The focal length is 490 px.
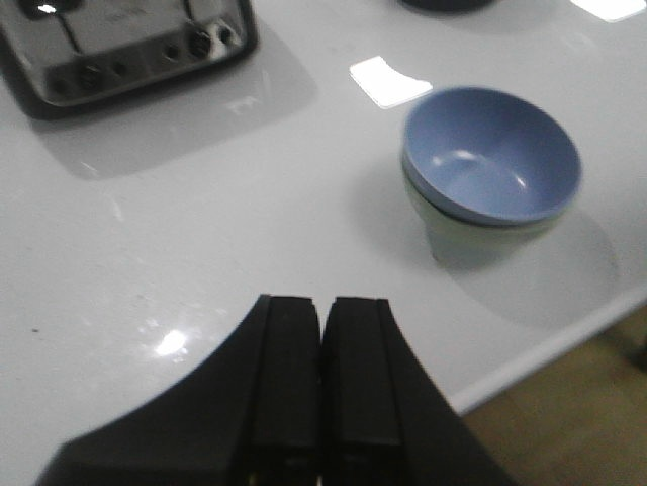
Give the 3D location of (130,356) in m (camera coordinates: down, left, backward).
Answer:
(0.097, 0.138, -0.356)

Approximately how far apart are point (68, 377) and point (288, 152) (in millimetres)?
266

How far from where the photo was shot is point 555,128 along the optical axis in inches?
15.59

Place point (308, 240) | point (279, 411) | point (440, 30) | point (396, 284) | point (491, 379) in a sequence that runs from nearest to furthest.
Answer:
1. point (279, 411)
2. point (491, 379)
3. point (396, 284)
4. point (308, 240)
5. point (440, 30)

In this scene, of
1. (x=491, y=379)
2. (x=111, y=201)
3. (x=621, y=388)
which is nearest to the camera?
(x=491, y=379)

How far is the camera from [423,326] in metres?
0.362

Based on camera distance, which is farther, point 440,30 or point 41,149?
point 440,30

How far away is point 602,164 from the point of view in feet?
1.507

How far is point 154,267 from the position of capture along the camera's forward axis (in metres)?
0.405

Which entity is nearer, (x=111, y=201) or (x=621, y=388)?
(x=111, y=201)

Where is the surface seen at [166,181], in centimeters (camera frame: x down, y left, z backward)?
(-3.6, 14.9, -46.9)

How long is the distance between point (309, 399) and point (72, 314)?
35.7 cm

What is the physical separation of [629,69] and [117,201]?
21.73 inches

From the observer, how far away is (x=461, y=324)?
36.2cm

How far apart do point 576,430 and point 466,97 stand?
36.38 inches

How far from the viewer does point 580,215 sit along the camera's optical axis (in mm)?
422

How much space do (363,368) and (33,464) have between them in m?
0.318

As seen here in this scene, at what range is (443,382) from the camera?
33.6 centimetres

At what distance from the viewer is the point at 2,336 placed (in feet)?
1.216

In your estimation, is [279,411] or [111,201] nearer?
[279,411]

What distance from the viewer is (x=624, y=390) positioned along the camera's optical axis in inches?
43.01

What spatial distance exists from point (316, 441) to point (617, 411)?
123.0 centimetres

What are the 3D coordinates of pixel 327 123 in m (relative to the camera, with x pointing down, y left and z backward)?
(-0.101, -0.003, -0.513)
